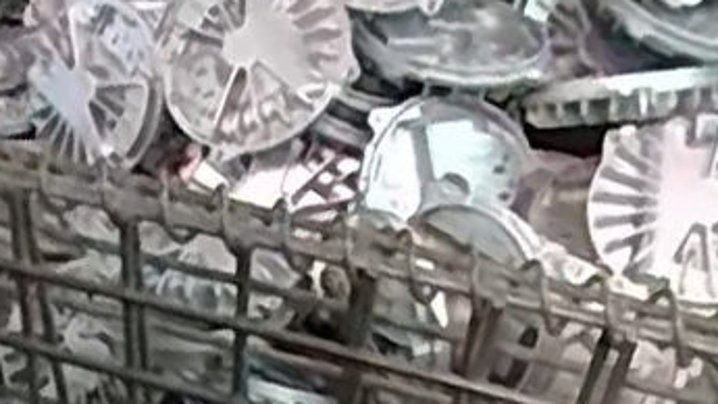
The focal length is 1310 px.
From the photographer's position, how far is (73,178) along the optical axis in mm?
534

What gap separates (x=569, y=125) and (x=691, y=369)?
0.765 feet

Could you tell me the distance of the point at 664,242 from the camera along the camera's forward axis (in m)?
0.657

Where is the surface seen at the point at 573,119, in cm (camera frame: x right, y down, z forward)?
(11.3, -4.3, 71.6)

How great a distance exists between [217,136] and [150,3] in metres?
0.157

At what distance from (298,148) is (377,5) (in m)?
0.093

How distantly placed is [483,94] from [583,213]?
0.275 feet

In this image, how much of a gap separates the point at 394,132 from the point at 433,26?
0.216 ft

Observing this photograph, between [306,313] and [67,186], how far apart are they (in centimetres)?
12.8

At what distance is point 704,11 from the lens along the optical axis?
770 mm

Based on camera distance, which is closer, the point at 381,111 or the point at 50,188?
the point at 50,188

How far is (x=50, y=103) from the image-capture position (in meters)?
0.812

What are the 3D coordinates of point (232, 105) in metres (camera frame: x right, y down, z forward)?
(-0.070, -0.054, 0.724)

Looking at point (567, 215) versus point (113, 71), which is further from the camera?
point (113, 71)

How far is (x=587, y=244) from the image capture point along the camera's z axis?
68.0 centimetres

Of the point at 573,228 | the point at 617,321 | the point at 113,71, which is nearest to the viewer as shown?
the point at 617,321

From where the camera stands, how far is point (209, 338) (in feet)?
1.957

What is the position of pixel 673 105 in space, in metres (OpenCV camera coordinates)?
(0.157, -0.049, 0.686)

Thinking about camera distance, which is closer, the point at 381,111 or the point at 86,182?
the point at 86,182

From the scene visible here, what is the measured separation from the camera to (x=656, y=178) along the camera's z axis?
673 mm

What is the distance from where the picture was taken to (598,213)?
0.689 metres

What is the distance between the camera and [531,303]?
50.6cm

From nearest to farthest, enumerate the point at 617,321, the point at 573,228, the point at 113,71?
the point at 617,321 → the point at 573,228 → the point at 113,71
